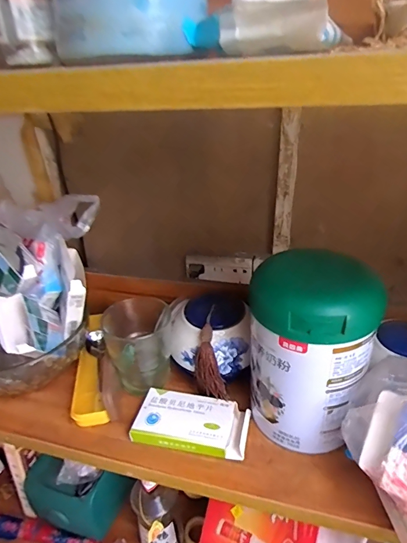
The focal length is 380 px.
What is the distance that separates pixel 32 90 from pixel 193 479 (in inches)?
15.15

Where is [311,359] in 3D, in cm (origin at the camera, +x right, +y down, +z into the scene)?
(10.0, 8.2, 34.8)

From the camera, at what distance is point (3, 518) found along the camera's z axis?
667 millimetres

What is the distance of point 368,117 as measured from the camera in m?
0.507

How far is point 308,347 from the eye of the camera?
342 mm

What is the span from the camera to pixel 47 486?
23.91 inches

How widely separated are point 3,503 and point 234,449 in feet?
1.792

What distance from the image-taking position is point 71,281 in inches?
17.50

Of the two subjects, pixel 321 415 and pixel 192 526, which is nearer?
pixel 321 415

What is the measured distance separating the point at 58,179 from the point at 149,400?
427 mm

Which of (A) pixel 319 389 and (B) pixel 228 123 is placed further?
(B) pixel 228 123

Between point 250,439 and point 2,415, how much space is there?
312mm

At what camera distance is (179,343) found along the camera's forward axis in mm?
476

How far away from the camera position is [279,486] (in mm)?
381

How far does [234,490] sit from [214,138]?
0.499 metres

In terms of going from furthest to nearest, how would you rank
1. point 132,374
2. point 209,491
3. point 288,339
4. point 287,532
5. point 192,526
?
point 192,526
point 287,532
point 132,374
point 209,491
point 288,339

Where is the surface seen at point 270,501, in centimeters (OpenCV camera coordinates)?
(6.6, 22.6, 36.9)

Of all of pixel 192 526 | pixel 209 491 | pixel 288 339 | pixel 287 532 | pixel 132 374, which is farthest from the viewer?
pixel 192 526

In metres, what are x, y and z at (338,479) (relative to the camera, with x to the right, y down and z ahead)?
(0.139, 0.214, 0.386)

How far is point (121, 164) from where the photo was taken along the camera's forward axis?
656 millimetres

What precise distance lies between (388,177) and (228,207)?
242 mm

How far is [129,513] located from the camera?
2.183 feet

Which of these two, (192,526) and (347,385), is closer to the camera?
(347,385)
